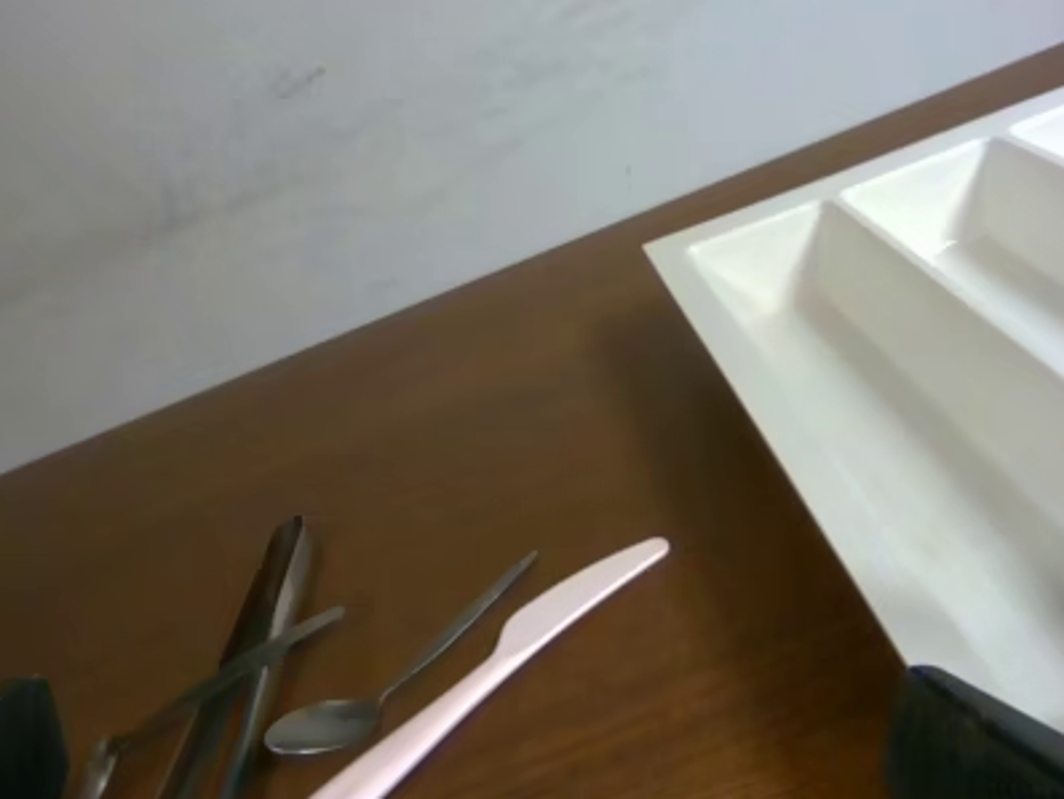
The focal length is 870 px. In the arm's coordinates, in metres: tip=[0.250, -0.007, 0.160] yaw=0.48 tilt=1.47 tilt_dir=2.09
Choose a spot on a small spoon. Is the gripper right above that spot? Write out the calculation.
Small spoon: pixel (332, 720)
Where the gripper would land: below the image
Error right in the image ≈ -0.121 m
Error up in the image ≈ 0.155 m
Image right, in the arm's axes = (cos(yaw), sin(yaw)) = (cos(0.48), sin(0.48)) = (0.887, 0.462)
Image up, in the arm's axes = (-sin(yaw), cos(yaw)) = (-0.462, 0.887)
Move = error right × image right + error up × image up = -0.121 × (0.887, 0.462) + 0.155 × (-0.462, 0.887) = (-0.179, 0.082) m
Goal = tip + move = (0.250, -0.007) + (-0.179, 0.082) = (0.071, 0.075) m
Distance to move = √((-0.179)² + 0.082²) = 0.197 m
Lined up (within 0.02 m)? 0.197 ≥ 0.02, so no
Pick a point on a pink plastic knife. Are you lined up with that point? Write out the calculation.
Pink plastic knife: pixel (474, 690)
Where the gripper would land: below the image
Error right in the image ≈ -0.062 m
Error up in the image ≈ 0.150 m
Image right, in the arm's axes = (cos(yaw), sin(yaw)) = (cos(0.48), sin(0.48)) = (0.887, 0.462)
Image up, in the arm's axes = (-sin(yaw), cos(yaw)) = (-0.462, 0.887)
Move = error right × image right + error up × image up = -0.062 × (0.887, 0.462) + 0.150 × (-0.462, 0.887) = (-0.124, 0.104) m
Goal = tip + move = (0.250, -0.007) + (-0.124, 0.104) = (0.126, 0.097) m
Distance to move = √((-0.124)² + 0.104²) = 0.162 m
Lined up (within 0.02 m)? 0.162 ≥ 0.02, so no
